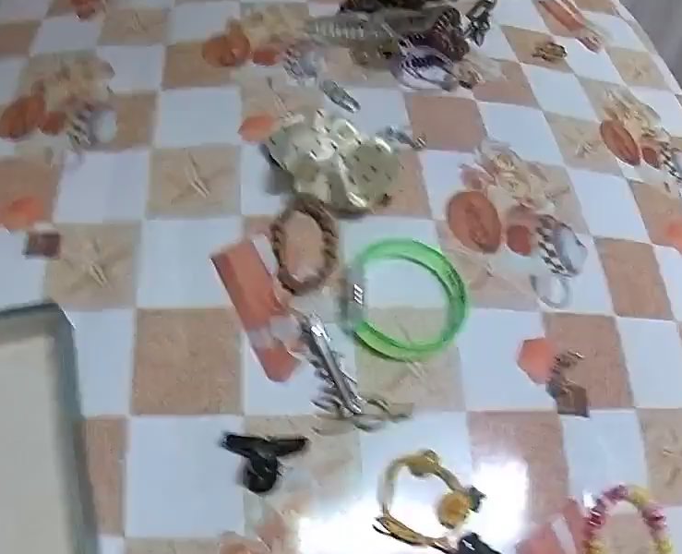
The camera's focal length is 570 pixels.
The spot at (491, 270): how much farther than the spot at (521, 458)?
Answer: 6.4 centimetres.
Find how much deeper the spot at (548, 150) is than the spot at (103, 302) in this image.
Answer: 12.9 centimetres.
ok so the spot at (303, 485) and the spot at (569, 108), which one is further away from the camera in this shot
Answer: The spot at (569, 108).
For this image, determine the depth of the spot at (628, 379).
Answer: 35.0 centimetres.
Can you measure the spot at (103, 302) to the spot at (521, 458)?
Answer: 26.5 centimetres.
